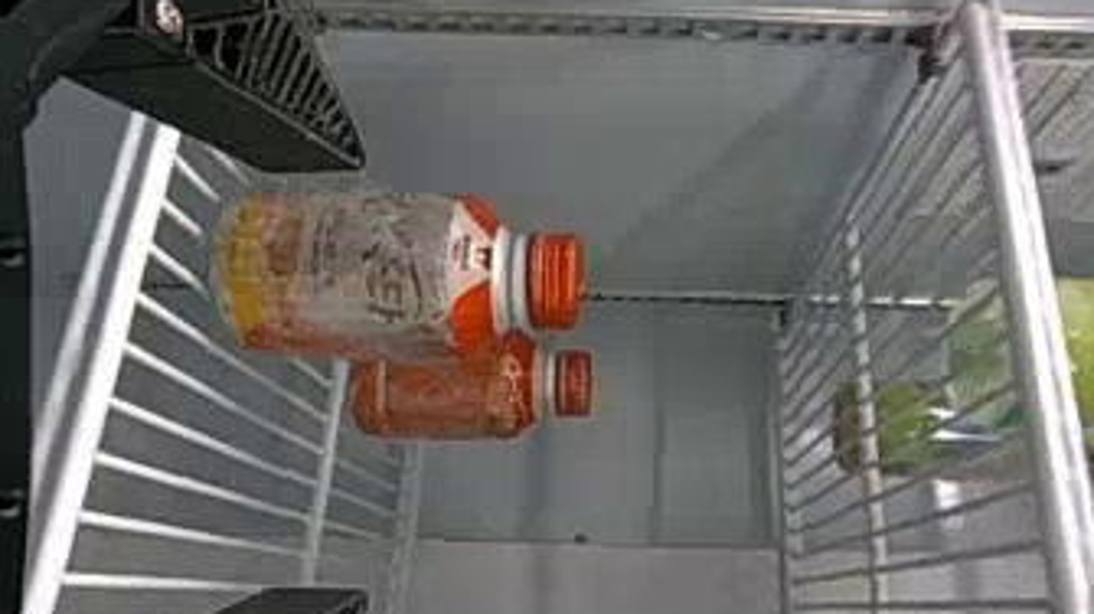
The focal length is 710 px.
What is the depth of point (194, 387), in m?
0.243
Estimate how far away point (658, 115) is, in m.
0.353
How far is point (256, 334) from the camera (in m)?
0.257
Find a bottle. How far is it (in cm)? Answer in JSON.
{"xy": [360, 272], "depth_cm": 24.7}
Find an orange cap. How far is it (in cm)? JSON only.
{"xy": [560, 249], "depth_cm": 26.8}
